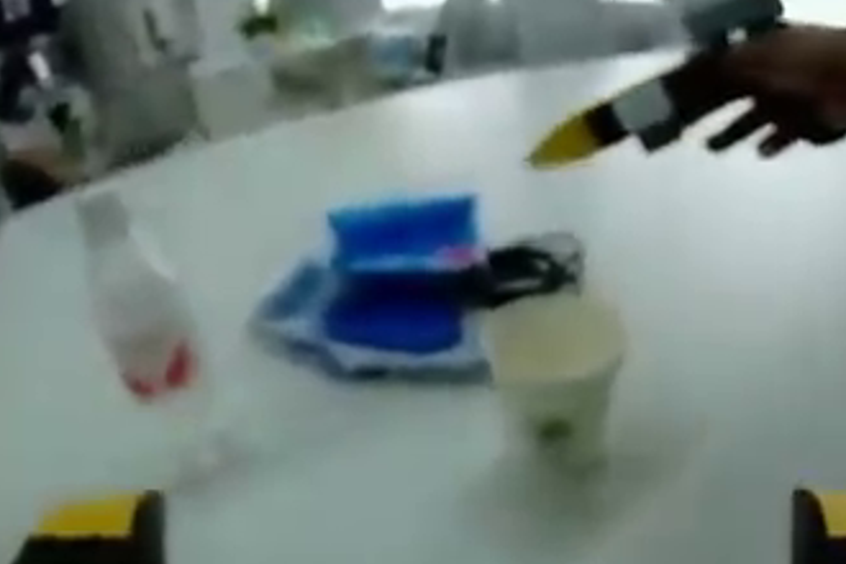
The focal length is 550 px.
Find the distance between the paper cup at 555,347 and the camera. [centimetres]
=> 27.6 cm.
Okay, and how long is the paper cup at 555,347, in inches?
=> 3.5 in.
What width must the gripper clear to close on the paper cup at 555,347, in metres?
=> 0.054 m.
